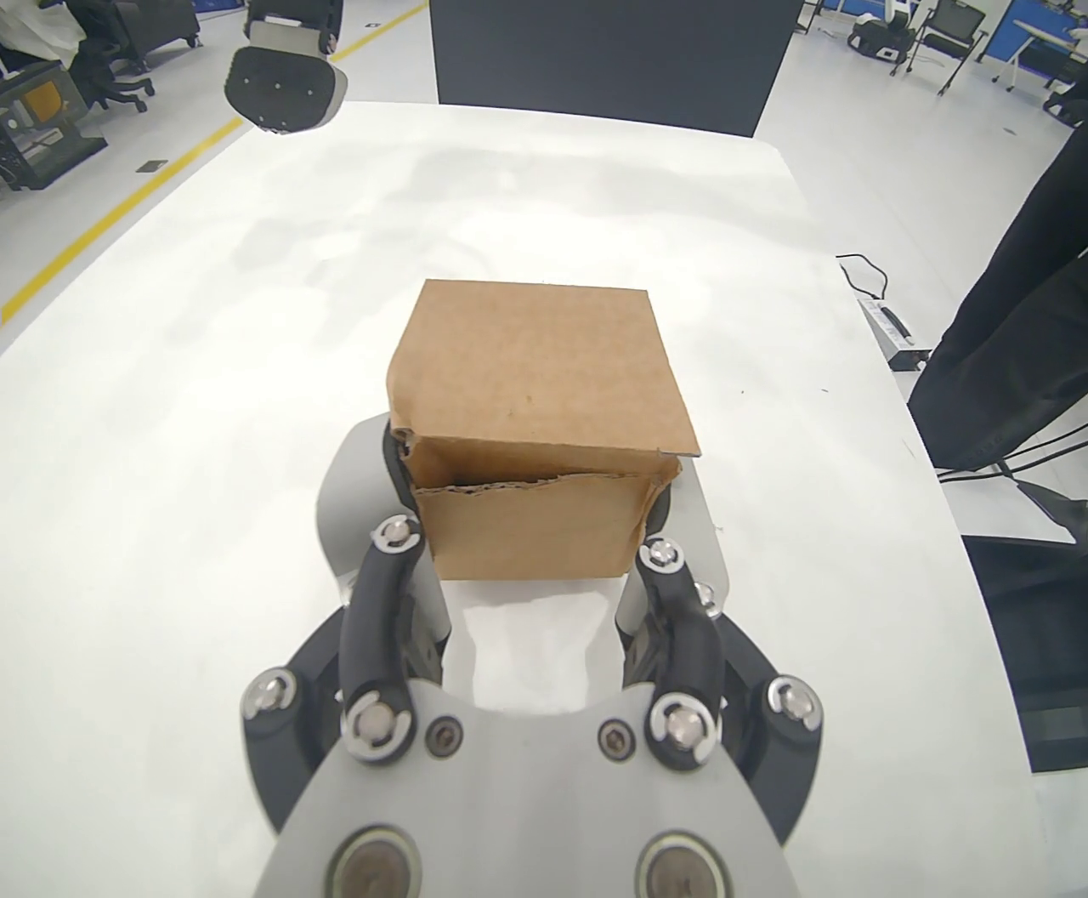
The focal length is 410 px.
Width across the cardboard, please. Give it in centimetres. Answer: 7.3
